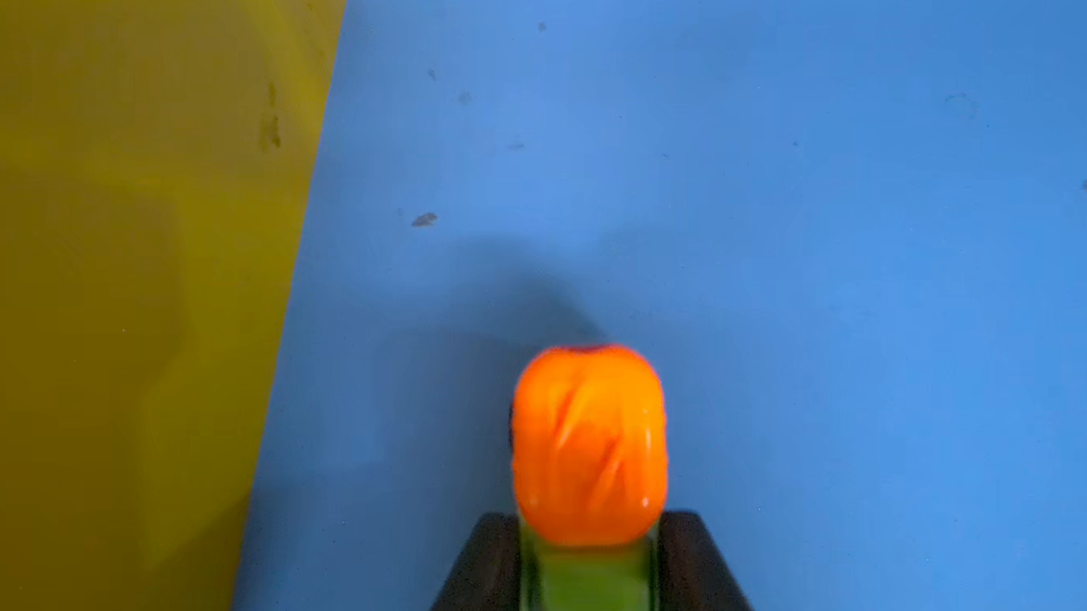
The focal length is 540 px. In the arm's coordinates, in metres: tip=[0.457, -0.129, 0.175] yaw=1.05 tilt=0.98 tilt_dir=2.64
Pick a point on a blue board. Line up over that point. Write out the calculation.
Blue board: pixel (959, 205)
Going straight down, the gripper lands at: (588, 539)
Offset right in the image ≈ 0.100 m
Offset up in the image ≈ 0.075 m
Image right, in the arm's axes = (cos(yaw), sin(yaw)) = (cos(1.05), sin(1.05)) = (0.498, 0.867)
Image up, in the arm's axes = (-sin(yaw), cos(yaw)) = (-0.867, 0.498)
Move = offset right × image right + offset up × image up = 0.100 × (0.498, 0.867) + 0.075 × (-0.867, 0.498) = (-0.015, 0.124) m
New position = tip + move = (0.457, -0.129) + (-0.015, 0.124) = (0.442, -0.005) m
Length of the move = √((-0.015)² + 0.124²) = 0.125 m
Lined up to begin with (within 0.02 m)? 0.125 ≥ 0.02, so no
